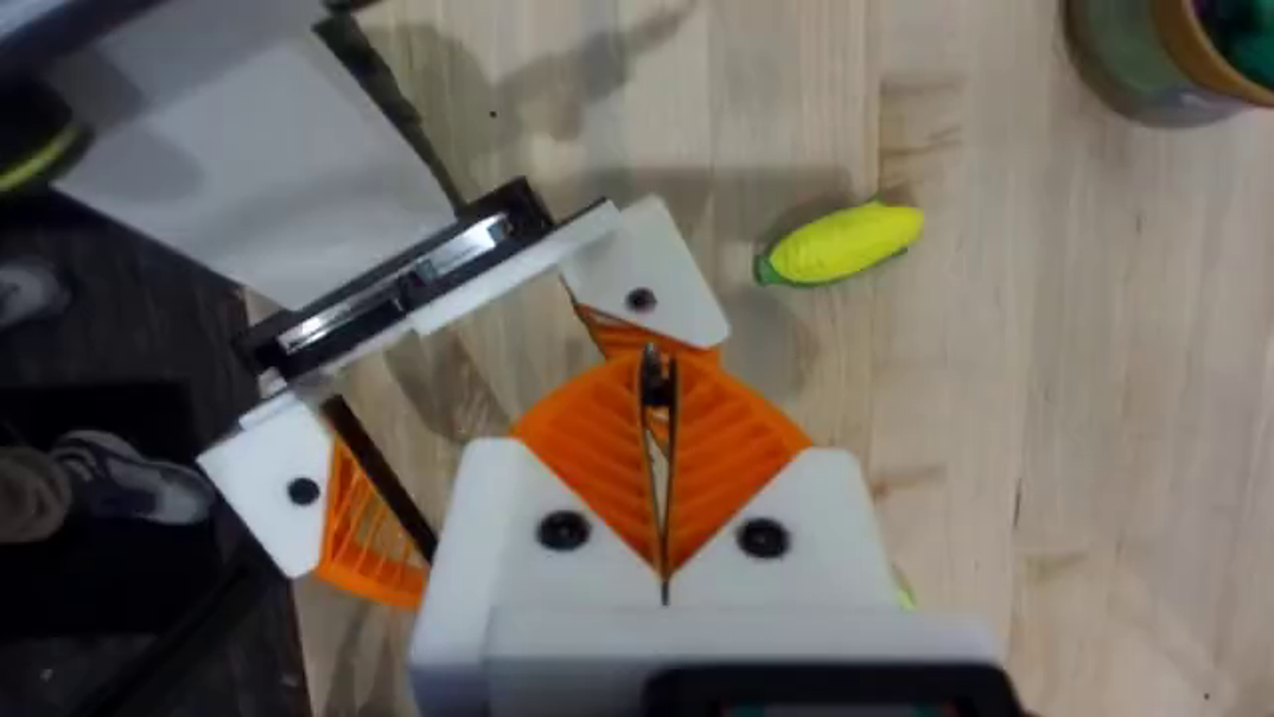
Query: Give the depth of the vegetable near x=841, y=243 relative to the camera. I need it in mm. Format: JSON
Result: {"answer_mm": 380}
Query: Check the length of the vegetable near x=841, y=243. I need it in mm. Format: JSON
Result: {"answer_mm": 94}
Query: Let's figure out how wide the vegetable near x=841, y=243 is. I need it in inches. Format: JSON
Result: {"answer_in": 1.4}
